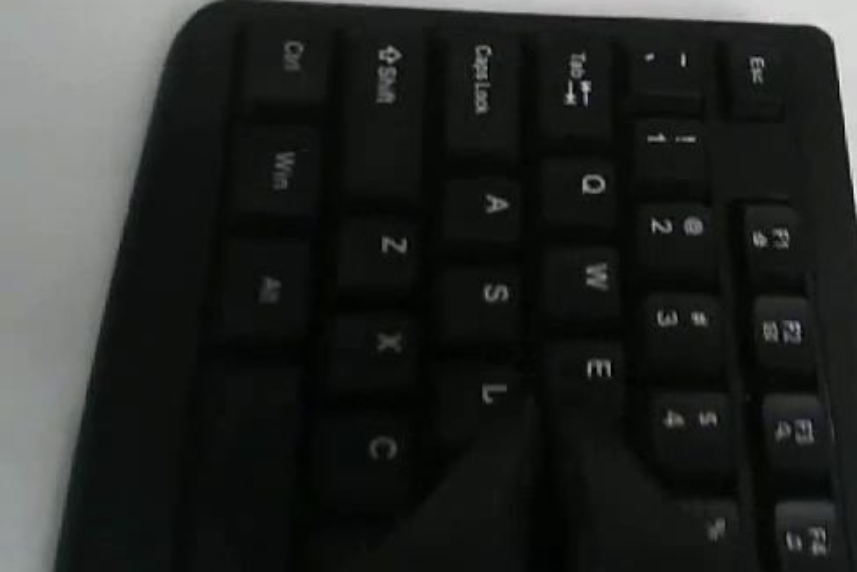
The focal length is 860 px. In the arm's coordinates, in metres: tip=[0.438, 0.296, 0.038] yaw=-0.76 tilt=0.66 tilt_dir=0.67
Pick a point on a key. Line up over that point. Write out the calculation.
Key: pixel (384, 115)
Spot straight below the gripper: (520, 504)
Gap right in the picture ≈ -0.027 m
Gap up in the picture ≈ 0.072 m
Picture right, in the arm's axes = (cos(yaw), sin(yaw)) = (cos(-0.76), sin(-0.76)) = (0.725, -0.689)
Picture up, in the arm's axes = (-sin(yaw), cos(yaw)) = (0.689, 0.725)
Move = gap right * picture right + gap up * picture up = -0.027 * (0.725, -0.689) + 0.072 * (0.689, 0.725) = (0.030, 0.071) m
Target = tip + move = (0.438, 0.296) + (0.030, 0.071) = (0.468, 0.367) m
Length of the move = sqrt(0.030^2 + 0.071^2) = 0.077 m
Lined up to begin with (within 0.02 m)? 0.077 >= 0.02, so no
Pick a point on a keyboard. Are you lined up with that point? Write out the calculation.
Keyboard: pixel (412, 222)
Spot straight below the gripper: (520, 504)
Gap right in the picture ≈ -0.021 m
Gap up in the picture ≈ 0.050 m
Picture right, in the arm's axes = (cos(yaw), sin(yaw)) = (cos(-0.76), sin(-0.76)) = (0.725, -0.689)
Picture up, in the arm's axes = (-sin(yaw), cos(yaw)) = (0.689, 0.725)
Move = gap right * picture right + gap up * picture up = -0.021 * (0.725, -0.689) + 0.050 * (0.689, 0.725) = (0.019, 0.051) m
Target = tip + move = (0.438, 0.296) + (0.019, 0.051) = (0.457, 0.347) m
Length of the move = sqrt(0.019^2 + 0.051^2) = 0.054 m
Lined up (within 0.02 m)? 0.054 >= 0.02, so no
